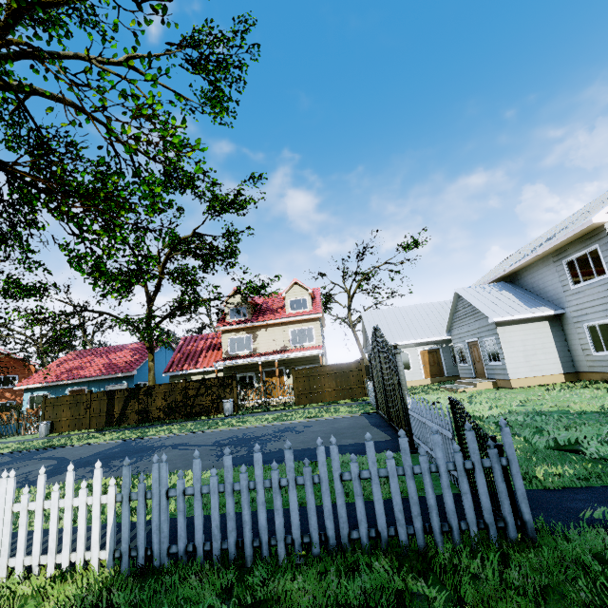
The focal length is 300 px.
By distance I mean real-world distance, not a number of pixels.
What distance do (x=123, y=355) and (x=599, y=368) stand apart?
33.2 m

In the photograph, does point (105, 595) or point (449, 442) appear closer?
point (105, 595)

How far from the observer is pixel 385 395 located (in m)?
10.7

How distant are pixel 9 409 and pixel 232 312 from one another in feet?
92.5

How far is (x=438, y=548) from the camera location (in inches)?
120

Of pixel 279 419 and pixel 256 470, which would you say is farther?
pixel 279 419

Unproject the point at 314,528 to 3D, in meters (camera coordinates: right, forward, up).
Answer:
(0.12, 3.33, -2.46)

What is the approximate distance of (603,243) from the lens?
12.0m

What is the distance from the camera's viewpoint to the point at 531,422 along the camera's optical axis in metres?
8.11

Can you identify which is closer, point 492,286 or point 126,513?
point 126,513

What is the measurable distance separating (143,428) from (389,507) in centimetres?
1742

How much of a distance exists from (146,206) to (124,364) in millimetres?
18356

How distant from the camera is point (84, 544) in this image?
3.55 metres

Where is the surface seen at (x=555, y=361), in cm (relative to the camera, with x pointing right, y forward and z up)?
(1200, 1452, -275)

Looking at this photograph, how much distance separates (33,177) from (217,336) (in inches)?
715

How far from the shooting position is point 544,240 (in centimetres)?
1644

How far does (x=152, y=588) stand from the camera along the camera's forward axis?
3.04m

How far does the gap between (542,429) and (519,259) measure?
12.6 metres

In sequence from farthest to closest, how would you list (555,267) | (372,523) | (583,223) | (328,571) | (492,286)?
(492,286)
(555,267)
(583,223)
(372,523)
(328,571)

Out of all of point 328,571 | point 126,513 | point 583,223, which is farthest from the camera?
point 583,223

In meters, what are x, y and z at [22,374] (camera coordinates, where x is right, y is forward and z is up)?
(-34.63, 37.38, -8.70)

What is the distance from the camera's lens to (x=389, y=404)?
10328 mm

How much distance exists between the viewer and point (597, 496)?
13.3ft
